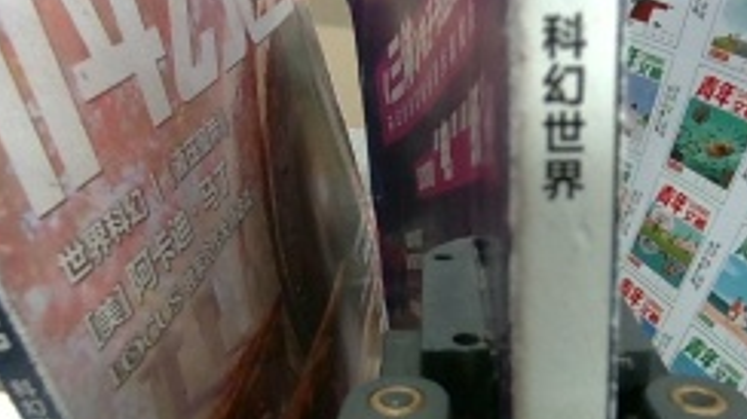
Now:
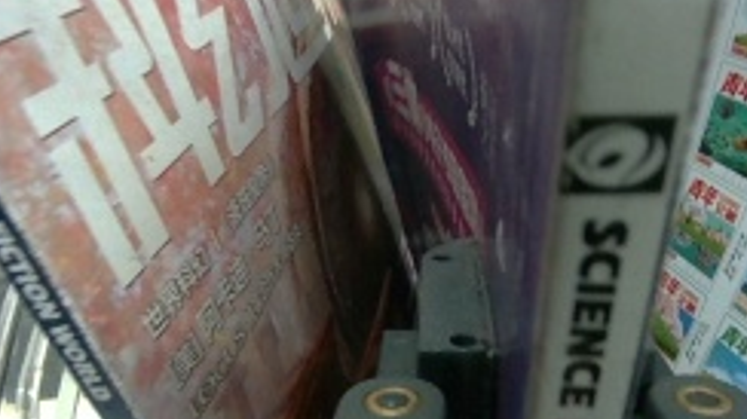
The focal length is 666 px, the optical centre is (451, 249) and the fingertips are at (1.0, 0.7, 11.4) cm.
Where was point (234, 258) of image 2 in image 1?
[175, 211]
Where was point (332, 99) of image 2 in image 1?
[291, 71]
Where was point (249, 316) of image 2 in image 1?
[188, 280]
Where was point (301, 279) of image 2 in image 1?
[249, 252]
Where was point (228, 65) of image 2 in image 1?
[181, 1]
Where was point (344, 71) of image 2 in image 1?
[307, 49]
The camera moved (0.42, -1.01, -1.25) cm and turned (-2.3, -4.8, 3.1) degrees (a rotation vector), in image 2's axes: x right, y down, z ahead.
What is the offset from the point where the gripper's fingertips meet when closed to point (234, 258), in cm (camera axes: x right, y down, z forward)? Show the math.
In image 1: (175, 211)
Lens distortion: small
With the camera's turn undone = (175, 211) rotated by (2.3, 4.8, -3.1) degrees = (235, 199)
Parallax in y = 199 − 258 = -59 px
Pixels from centre = 199 − 249 = -50 px
Depth = (focal length × move down − pixels from centre × move ahead) ÷ parallax = (666 × (-1.01) − (-50) × (-1.25)) ÷ (-59) = (-672.66 − 62.5) ÷ (-59) = -735.16 ÷ (-59) = 12.5 cm
Right of the camera = (x − centre x) × depth ÷ focal length = (234 − 451) × 12.5 ÷ 666 = -4.1 cm
Down from the camera = (y − centre y) × depth ÷ focal length = (258 − 249) × 12.5 ÷ 666 = 0.2 cm
Offset = (right, down, depth) − fingertips = (-4.1, 0.2, 12.5) − (1.0, 0.7, 11.4) = (-5.1, -0.5, 1.1) cm
If I closed now, would that point be between the fingertips? no
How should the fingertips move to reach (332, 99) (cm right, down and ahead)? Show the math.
In image 1: (291, 71)
Lens distortion: small
With the camera's turn undone = (291, 71) rotated by (2.3, 4.8, -3.1) degrees = (338, 53)
Parallax in y = 53 − 99 = -46 px
Pixels from centre = 53 − 249 = -196 px
Depth = (focal length × move down − pixels from centre × move ahead) ÷ parallax = (666 × (-1.01) − (-196) × (-1.25)) ÷ (-46) = (-672.66 − 245) ÷ (-46) = -917.66 ÷ (-46) = 19.9 cm
Right of the camera = (x − centre x) × depth ÷ focal length = (332 − 451) × 19.9 ÷ 666 = -3.6 cm
Down from the camera = (y − centre y) × depth ÷ focal length = (99 − 249) × 19.9 ÷ 666 = -4.5 cm
Offset = (right, down, depth) − fingertips = (-3.6, -4.5, 19.9) − (1.0, 0.7, 11.4) = (-4.6, -5.2, 8.5) cm
If I closed now, would that point be between the fingertips? no
